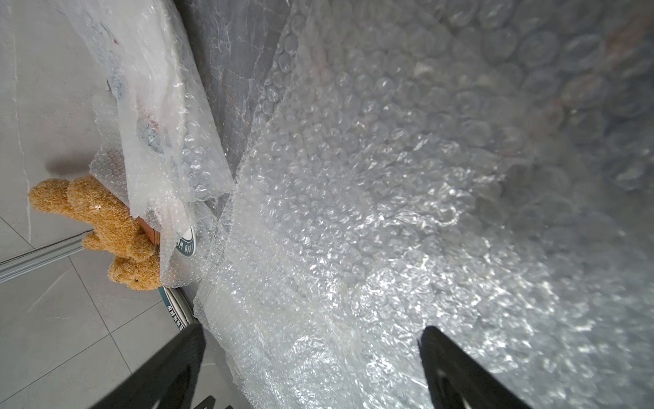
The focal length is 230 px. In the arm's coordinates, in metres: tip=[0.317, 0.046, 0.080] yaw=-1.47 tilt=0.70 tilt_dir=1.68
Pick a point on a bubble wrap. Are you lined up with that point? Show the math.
Bubble wrap: at (441, 196)
Spot straight below the gripper: (389, 253)
Offset right in the picture: about 0.020 m
Offset up in the picture: about 0.041 m
Picture right, in the arm's axes = (cos(yaw), sin(yaw)) = (cos(-1.47), sin(-1.47)) = (0.101, -0.995)
Picture up, in the arm's axes = (-sin(yaw), cos(yaw)) = (0.995, 0.101)
Move = offset right * picture right + offset up * picture up = 0.020 * (0.101, -0.995) + 0.041 * (0.995, 0.101) = (0.043, -0.016) m
New position = tip + move = (0.317, 0.046) + (0.043, -0.016) = (0.360, 0.030) m
Distance to move = sqrt(0.043^2 + (-0.016)^2) = 0.046 m
Lined up (within 0.02 m)? 0.046 >= 0.02, so no
